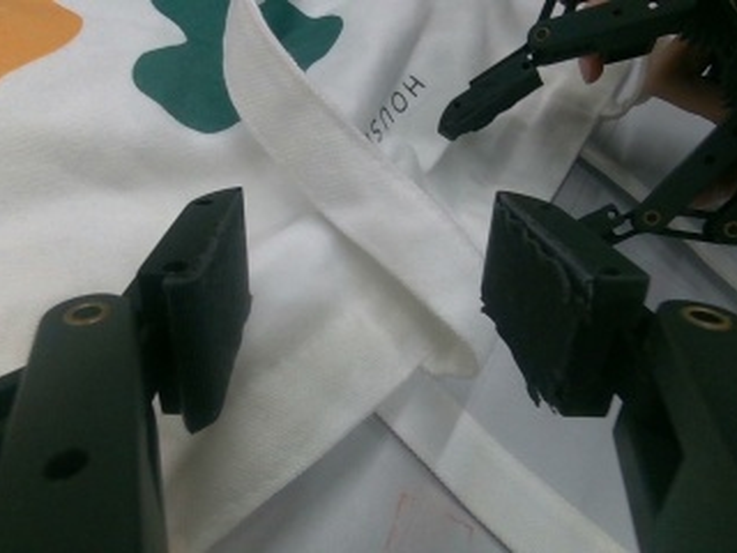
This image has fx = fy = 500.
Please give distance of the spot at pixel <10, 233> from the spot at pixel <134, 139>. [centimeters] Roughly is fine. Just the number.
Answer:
5
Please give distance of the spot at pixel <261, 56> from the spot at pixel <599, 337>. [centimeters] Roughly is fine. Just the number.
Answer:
10
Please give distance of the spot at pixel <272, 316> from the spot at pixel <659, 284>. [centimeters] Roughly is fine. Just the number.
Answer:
19
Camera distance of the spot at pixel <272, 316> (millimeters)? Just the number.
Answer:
115
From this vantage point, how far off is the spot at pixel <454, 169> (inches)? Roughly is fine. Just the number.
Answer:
8
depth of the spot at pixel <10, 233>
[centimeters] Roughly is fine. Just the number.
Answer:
13
